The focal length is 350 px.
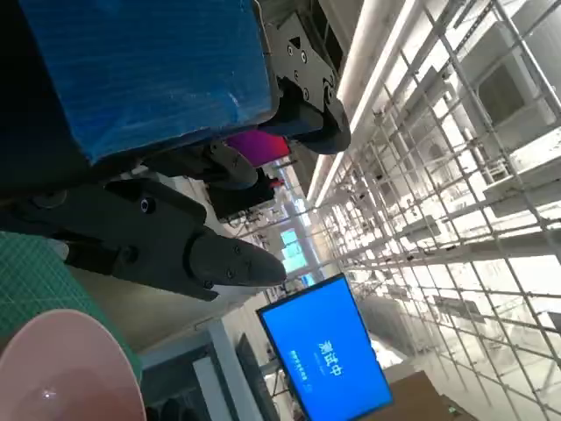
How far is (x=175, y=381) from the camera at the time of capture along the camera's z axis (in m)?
0.96

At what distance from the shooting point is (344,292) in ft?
3.69

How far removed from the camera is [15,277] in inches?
14.89

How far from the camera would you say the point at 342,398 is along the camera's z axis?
1096 millimetres

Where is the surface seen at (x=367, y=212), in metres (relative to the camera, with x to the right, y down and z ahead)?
(1.490, -0.002, 5.803)

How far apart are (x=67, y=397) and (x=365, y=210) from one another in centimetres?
572.9

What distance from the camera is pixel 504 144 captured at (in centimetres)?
290.7

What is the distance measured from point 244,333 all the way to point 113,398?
36.46 inches

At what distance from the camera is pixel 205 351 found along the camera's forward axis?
1.00 metres

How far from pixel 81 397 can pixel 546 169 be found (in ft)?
10.60

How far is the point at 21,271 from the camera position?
39.1 centimetres

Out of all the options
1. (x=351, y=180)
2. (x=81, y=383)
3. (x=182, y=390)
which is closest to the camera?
(x=81, y=383)

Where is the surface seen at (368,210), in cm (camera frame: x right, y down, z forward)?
(150.7, -3.2, 581.1)

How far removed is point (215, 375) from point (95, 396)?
27.48 inches

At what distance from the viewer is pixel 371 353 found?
1120 mm

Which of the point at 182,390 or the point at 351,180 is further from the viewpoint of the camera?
the point at 351,180

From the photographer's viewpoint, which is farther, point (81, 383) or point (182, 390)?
point (182, 390)

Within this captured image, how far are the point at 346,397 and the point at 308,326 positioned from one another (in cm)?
26.2

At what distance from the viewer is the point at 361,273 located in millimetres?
5749

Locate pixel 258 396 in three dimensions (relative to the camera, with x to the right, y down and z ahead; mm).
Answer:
(-66, 567, 1058)

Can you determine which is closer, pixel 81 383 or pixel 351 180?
pixel 81 383

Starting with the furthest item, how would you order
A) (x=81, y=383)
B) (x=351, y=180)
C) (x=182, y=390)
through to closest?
(x=351, y=180)
(x=182, y=390)
(x=81, y=383)

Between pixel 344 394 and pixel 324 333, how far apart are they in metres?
0.20
